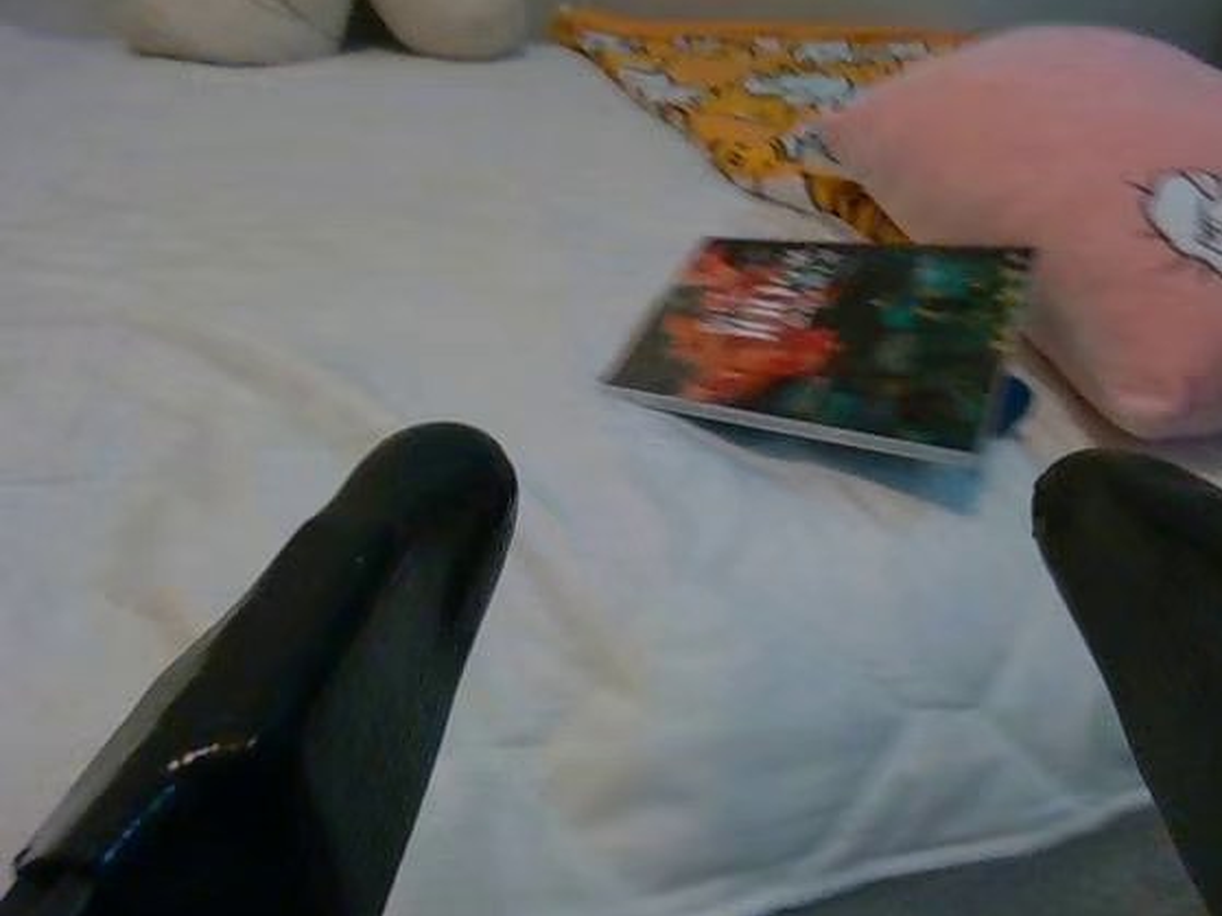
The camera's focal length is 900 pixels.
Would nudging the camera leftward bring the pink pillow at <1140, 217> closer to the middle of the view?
no
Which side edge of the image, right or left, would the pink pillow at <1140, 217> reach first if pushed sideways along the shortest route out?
right
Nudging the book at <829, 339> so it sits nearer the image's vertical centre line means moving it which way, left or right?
left
